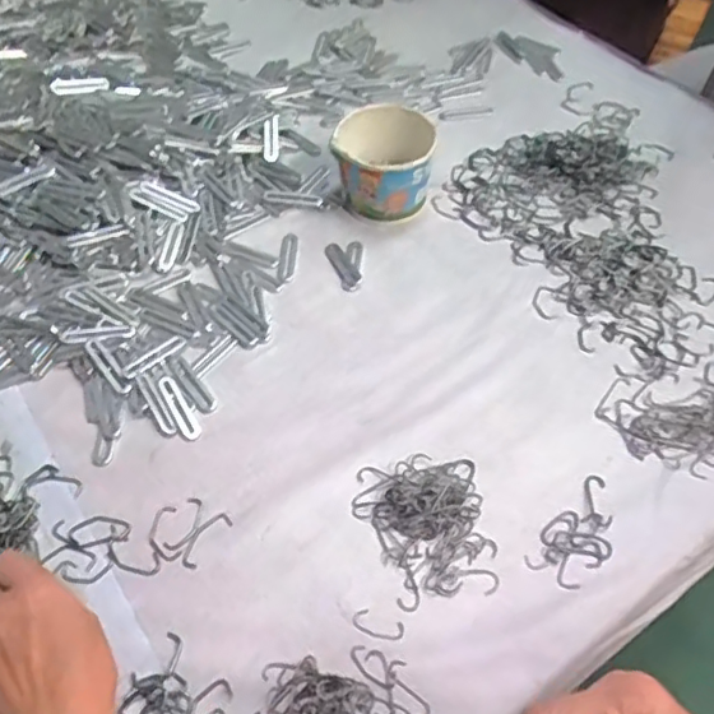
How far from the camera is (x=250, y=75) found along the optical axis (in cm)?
81.2

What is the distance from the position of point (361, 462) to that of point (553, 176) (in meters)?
0.369

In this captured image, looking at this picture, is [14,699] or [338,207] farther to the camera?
[338,207]

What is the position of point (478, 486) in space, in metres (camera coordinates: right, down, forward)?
(0.087, 0.093, 0.515)

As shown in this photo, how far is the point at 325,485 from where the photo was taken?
20.49 inches

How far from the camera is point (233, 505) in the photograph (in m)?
0.507

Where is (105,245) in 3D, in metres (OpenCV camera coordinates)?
(-0.225, -0.100, 0.642)

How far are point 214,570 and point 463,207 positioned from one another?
0.412 meters

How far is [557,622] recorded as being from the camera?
0.461 m

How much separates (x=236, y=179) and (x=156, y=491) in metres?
0.331

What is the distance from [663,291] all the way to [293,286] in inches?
12.83

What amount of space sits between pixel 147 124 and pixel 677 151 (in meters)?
0.538

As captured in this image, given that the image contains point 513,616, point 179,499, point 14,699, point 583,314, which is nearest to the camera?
point 14,699

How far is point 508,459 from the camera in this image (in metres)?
0.535

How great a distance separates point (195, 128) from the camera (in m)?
0.712

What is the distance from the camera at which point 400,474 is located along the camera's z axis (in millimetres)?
517

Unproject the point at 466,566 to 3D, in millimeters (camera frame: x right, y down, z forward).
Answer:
(73, 141, 481)

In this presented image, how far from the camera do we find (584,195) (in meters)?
0.703

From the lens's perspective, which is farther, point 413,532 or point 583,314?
point 583,314

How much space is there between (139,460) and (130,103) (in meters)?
0.401

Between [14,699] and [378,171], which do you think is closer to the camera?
[14,699]

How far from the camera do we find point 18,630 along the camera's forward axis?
1.257 ft

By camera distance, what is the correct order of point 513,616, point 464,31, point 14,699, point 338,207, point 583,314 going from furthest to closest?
1. point 464,31
2. point 338,207
3. point 583,314
4. point 513,616
5. point 14,699
